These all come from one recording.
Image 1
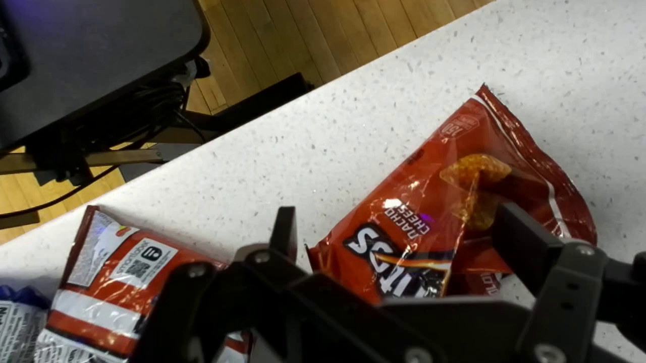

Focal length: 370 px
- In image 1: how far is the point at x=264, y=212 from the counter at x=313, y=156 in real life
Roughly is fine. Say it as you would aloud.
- Five centimetres.
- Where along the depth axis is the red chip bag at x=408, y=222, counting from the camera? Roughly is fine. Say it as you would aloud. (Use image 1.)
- Nineteen centimetres.
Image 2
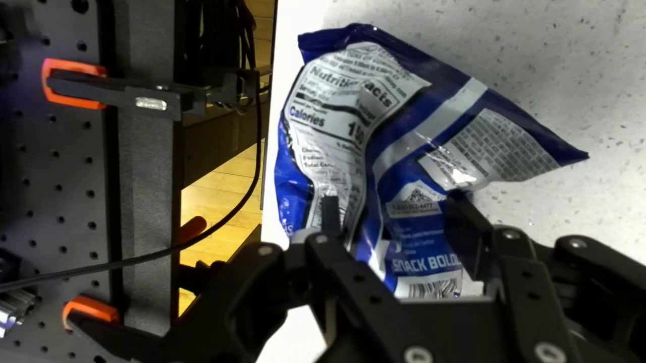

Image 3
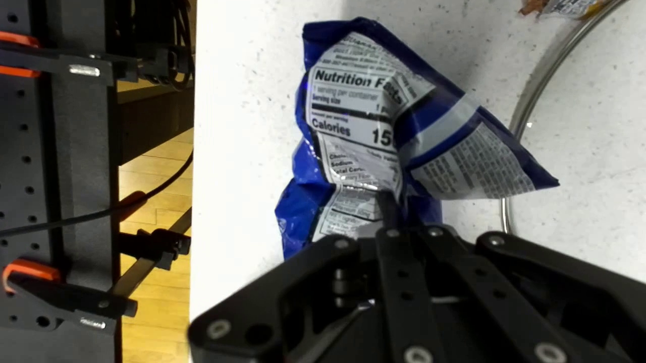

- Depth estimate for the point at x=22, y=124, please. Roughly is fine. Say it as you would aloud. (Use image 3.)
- Twenty-eight centimetres.
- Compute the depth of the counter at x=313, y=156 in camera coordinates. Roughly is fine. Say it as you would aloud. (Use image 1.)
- Twenty-four centimetres.
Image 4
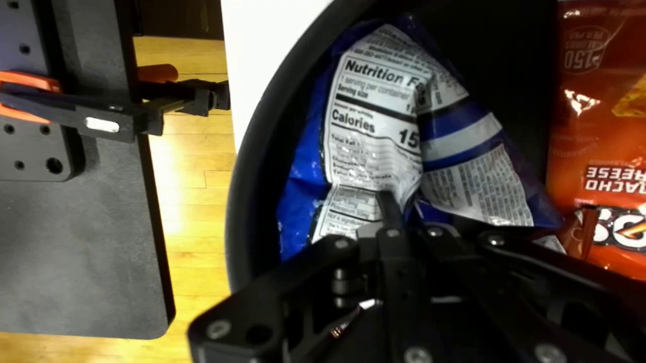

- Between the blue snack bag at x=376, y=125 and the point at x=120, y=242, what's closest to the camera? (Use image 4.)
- The blue snack bag at x=376, y=125.
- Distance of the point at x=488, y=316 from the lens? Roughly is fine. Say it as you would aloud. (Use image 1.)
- Nine centimetres.
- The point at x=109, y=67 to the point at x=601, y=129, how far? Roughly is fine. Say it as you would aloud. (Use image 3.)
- Thirty-three centimetres.
